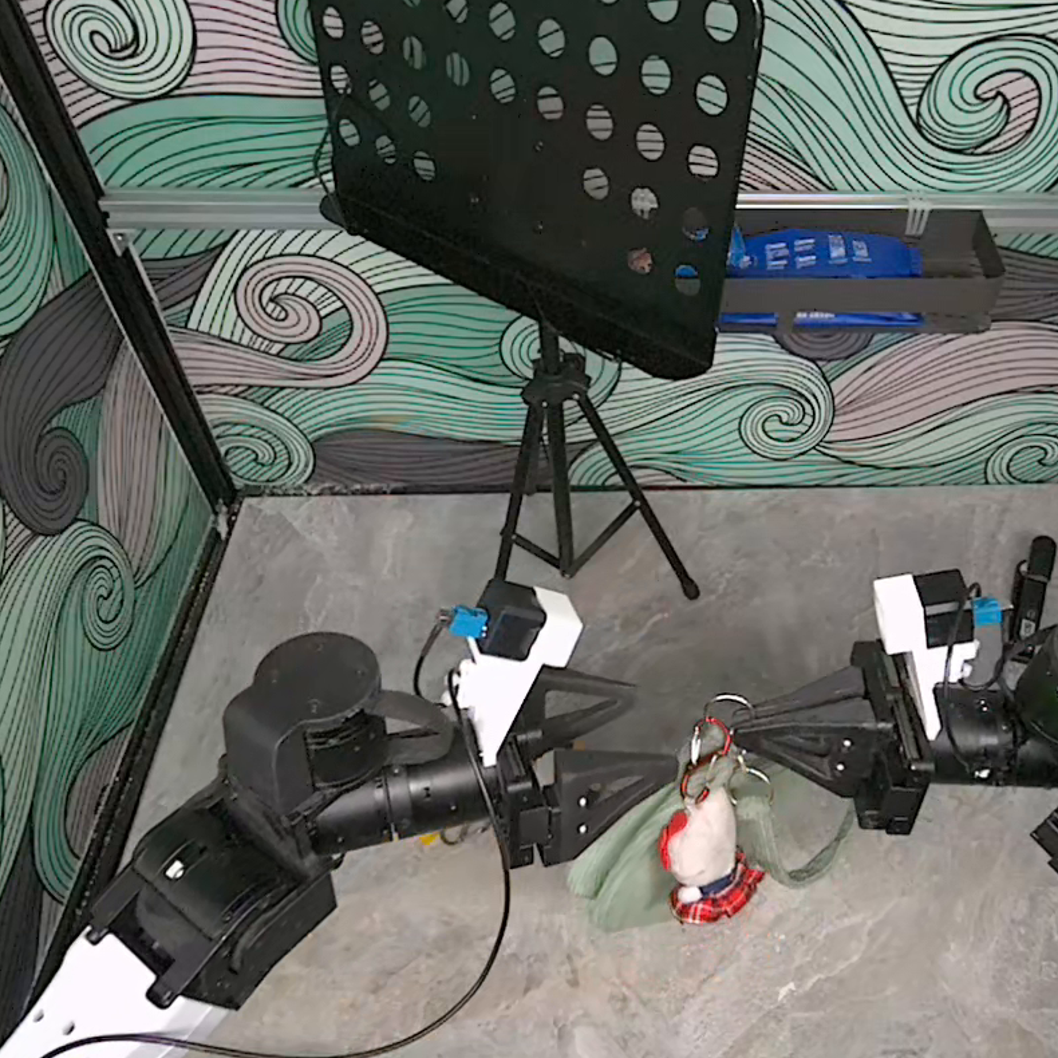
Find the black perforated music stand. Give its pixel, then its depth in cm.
(557, 117), 68.1 cm
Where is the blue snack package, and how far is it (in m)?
(781, 252), 0.937 m
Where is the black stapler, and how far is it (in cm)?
(1034, 573), 110.4 cm
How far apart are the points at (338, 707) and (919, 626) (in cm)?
28.7
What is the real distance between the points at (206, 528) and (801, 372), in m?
0.778
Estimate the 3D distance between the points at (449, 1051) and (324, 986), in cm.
12.4
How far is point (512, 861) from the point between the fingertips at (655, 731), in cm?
11.2
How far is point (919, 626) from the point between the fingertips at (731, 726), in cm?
13.2
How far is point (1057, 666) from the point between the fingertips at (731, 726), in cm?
18.1
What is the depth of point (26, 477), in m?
0.888
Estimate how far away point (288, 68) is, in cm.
87.5
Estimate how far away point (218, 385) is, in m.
1.154
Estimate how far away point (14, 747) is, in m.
0.872
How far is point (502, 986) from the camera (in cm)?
84.6
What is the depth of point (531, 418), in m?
0.930
